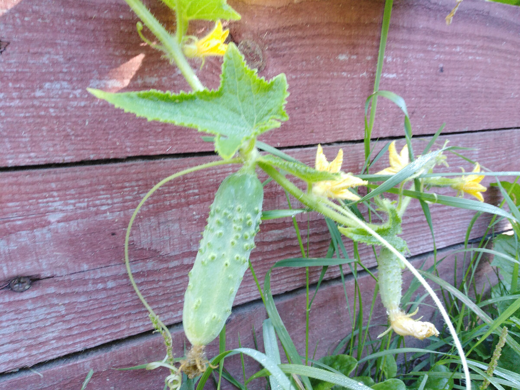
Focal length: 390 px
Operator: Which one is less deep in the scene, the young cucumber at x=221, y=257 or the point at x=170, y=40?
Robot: The young cucumber at x=221, y=257 is closer to the camera.
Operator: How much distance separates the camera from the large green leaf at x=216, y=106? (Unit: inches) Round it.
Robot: Close to 7 in.
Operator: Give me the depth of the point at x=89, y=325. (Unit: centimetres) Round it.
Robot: 26 cm.
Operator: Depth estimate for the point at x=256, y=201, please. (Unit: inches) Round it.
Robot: Around 8 in.
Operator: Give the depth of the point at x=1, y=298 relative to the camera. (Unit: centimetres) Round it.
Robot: Around 24 cm.
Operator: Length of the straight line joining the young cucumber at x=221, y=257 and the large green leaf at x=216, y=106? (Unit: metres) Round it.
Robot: About 0.07 m.
